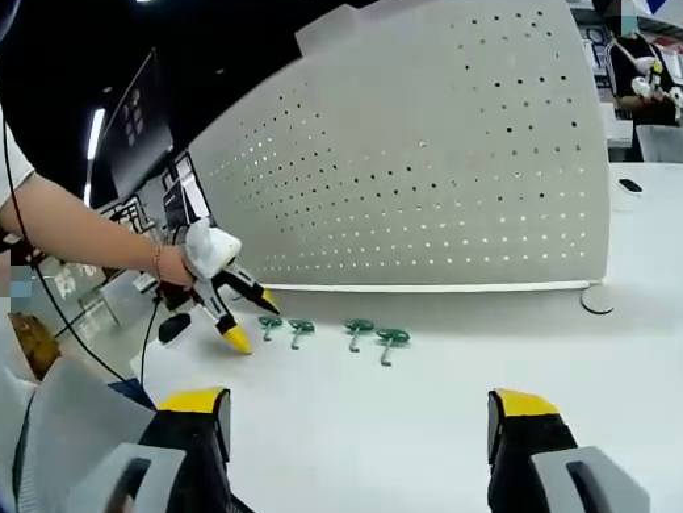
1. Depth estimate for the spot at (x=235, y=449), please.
Approximately 9.1 inches.
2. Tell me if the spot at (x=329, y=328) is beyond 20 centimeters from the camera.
Yes.
